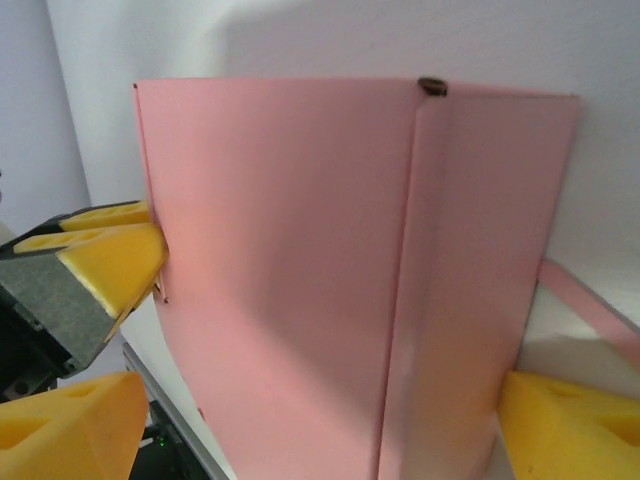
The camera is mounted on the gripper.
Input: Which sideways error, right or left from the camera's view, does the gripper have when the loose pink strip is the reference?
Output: Left.
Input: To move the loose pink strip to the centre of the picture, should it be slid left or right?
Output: Left.
